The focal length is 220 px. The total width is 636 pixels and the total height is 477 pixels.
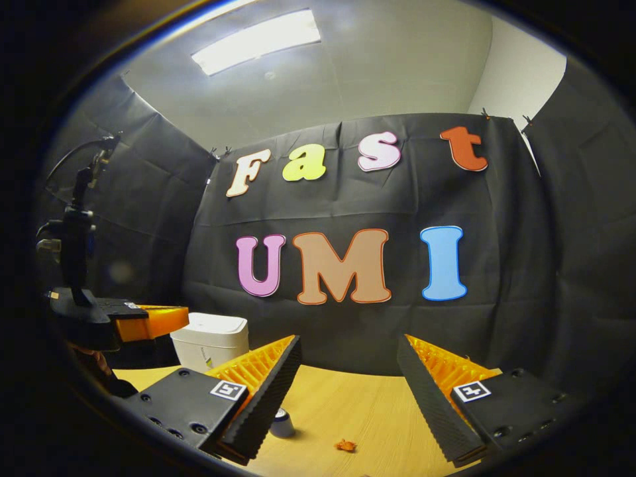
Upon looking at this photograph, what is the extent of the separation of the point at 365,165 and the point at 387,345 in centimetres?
71.5

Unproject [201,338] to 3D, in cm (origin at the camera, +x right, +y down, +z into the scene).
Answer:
(-25.0, 22.0, 35.4)

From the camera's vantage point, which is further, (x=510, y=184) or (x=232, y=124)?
(x=232, y=124)

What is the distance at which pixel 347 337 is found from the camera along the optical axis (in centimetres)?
63.6

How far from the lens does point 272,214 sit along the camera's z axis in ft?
2.834

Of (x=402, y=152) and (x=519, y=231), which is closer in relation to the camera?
(x=519, y=231)

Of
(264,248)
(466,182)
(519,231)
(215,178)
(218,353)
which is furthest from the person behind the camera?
(215,178)

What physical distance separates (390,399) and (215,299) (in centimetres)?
81.8

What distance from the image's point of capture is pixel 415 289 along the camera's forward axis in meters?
0.586

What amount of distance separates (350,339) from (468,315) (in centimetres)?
39.1

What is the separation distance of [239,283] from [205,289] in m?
0.194

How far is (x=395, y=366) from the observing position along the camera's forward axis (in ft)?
1.819

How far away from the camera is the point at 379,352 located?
0.586 meters

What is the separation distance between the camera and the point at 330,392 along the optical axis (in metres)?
0.472

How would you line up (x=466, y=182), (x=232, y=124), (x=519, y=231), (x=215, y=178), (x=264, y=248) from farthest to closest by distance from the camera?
(x=232, y=124) > (x=215, y=178) > (x=264, y=248) > (x=466, y=182) > (x=519, y=231)

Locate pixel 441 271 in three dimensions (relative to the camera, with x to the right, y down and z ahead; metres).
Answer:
(0.364, 0.106, 0.565)

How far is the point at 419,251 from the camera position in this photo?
60.8cm

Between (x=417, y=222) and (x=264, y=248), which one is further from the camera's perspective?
(x=264, y=248)

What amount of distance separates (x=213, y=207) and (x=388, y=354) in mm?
1062

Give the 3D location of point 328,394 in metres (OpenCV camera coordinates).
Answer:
(0.013, 0.488, 0.459)

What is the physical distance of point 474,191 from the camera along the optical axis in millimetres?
583

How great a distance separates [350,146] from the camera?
830 millimetres

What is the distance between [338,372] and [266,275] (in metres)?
0.480
